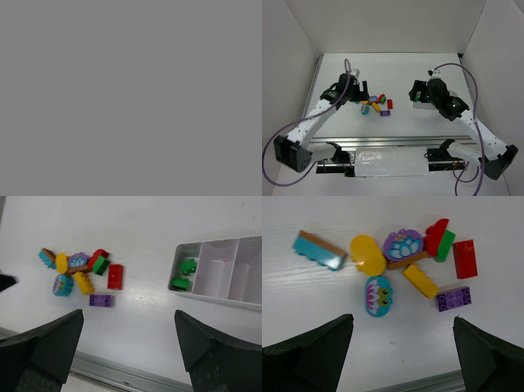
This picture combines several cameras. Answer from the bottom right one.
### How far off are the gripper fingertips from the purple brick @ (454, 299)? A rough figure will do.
19 centimetres

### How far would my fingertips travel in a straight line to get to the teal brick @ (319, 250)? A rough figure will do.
18 centimetres

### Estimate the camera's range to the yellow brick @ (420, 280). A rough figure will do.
29 centimetres

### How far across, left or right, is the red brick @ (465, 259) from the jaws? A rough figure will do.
right 10 centimetres

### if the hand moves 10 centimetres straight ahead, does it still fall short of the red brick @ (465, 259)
yes

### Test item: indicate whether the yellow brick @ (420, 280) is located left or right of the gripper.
right

